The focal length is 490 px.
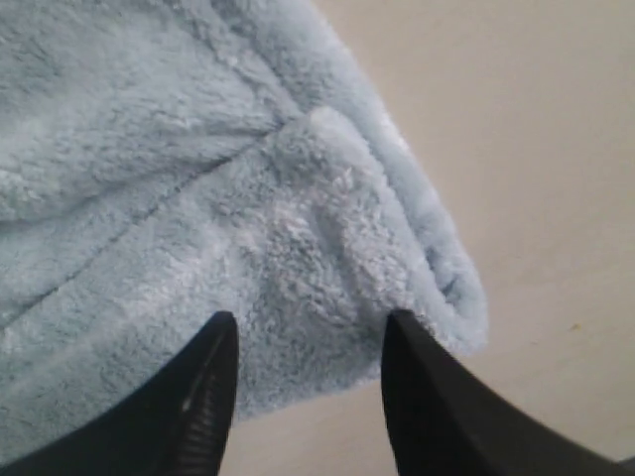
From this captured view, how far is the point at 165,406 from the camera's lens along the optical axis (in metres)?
0.076

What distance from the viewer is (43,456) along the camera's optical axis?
0.061 meters

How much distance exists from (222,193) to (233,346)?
0.038 m

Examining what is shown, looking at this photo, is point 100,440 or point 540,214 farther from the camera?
point 540,214

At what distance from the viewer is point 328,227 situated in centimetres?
12.2

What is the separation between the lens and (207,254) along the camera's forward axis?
0.415 ft

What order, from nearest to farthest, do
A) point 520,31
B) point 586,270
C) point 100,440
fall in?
point 100,440, point 520,31, point 586,270

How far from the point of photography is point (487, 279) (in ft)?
0.499

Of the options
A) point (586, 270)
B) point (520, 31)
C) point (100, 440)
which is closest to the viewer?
point (100, 440)

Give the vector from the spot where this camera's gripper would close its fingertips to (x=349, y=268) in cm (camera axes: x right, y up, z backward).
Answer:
(0.9, 1.9, -0.4)

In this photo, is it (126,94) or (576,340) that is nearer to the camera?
(126,94)

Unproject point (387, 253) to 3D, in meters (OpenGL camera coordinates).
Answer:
(0.018, -0.009, -0.123)

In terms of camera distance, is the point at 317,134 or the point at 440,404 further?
the point at 317,134

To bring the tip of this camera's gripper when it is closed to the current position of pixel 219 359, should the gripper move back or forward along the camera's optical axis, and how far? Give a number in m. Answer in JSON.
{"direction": "back", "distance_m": 0.027}

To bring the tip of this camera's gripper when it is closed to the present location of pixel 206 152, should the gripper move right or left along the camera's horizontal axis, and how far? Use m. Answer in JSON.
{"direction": "left", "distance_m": 0.026}

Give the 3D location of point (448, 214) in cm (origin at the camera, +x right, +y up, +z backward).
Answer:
(3.8, 0.1, -13.9)

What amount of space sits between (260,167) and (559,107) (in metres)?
0.075

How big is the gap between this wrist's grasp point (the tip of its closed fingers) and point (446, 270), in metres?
0.043

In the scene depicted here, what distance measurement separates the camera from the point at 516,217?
139 millimetres

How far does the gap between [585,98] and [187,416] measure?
0.112 meters

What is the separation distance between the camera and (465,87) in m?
0.120

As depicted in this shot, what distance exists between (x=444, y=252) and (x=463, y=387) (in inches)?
2.12

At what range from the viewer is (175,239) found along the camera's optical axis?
0.125 metres

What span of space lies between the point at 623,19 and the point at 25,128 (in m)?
0.137

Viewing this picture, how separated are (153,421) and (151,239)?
6.3cm

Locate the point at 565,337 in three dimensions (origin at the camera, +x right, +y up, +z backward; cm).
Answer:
(8.2, -4.0, -16.3)

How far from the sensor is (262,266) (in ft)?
0.420
